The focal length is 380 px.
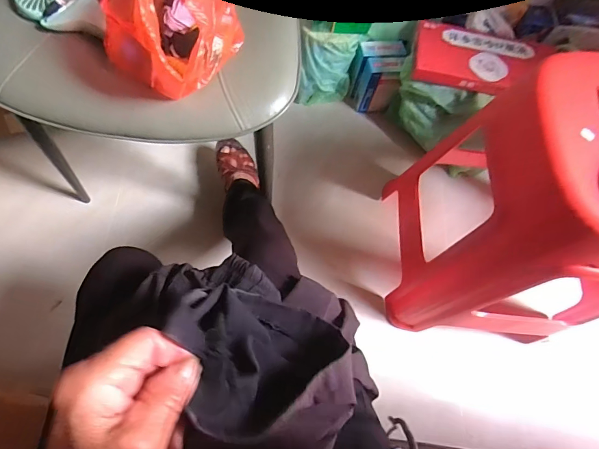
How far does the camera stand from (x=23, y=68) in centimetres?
46.9

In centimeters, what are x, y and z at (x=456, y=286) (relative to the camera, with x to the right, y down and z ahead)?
(26.1, 10.4, 66.7)

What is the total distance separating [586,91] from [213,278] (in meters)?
0.529

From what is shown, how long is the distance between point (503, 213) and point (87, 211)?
2.665 ft

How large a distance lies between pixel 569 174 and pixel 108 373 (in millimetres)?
525

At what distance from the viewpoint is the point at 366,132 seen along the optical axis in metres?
1.003

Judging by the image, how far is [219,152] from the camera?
843 millimetres

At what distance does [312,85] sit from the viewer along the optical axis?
3.187 feet

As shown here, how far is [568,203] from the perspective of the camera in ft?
1.544

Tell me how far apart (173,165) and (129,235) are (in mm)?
195

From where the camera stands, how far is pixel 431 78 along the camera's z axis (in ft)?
2.772

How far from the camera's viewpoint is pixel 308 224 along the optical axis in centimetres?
93.4

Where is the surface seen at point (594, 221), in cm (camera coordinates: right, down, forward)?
(32.3, -0.3, 45.4)

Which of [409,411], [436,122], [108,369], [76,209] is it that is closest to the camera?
[108,369]

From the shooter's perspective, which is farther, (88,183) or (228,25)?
(88,183)

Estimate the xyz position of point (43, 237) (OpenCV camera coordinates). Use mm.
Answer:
(-573, 29, 802)

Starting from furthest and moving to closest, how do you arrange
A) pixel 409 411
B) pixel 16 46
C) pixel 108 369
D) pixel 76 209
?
pixel 76 209, pixel 409 411, pixel 16 46, pixel 108 369

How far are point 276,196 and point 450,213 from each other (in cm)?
41.4

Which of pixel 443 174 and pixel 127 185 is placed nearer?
pixel 127 185

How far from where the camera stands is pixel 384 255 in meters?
0.912

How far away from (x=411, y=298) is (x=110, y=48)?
65.7 centimetres

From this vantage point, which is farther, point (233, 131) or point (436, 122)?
point (436, 122)

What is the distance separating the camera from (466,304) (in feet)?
2.225
